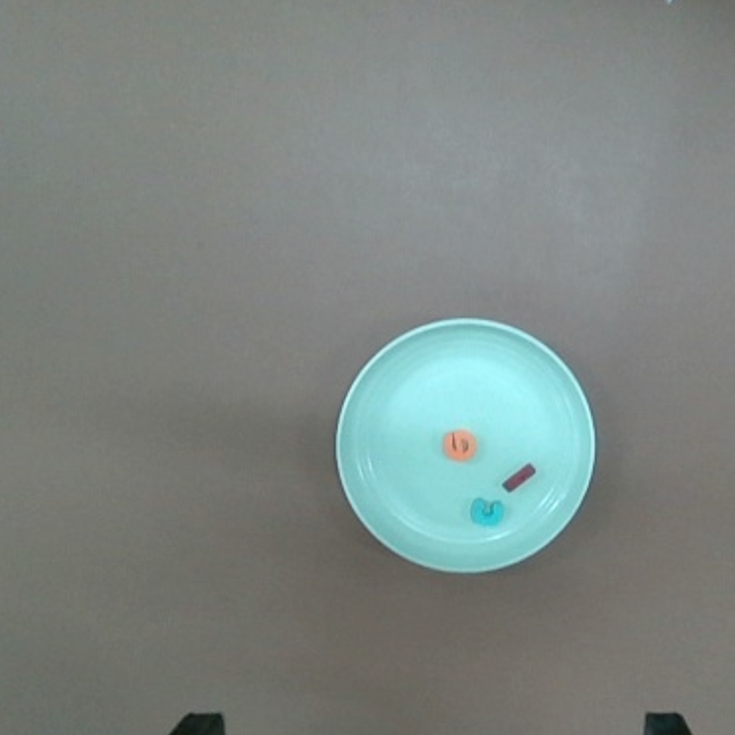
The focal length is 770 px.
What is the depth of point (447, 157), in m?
0.570
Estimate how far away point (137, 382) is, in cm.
59.6
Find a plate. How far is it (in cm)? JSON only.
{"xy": [471, 376], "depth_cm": 60.0}
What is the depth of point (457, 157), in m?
0.570
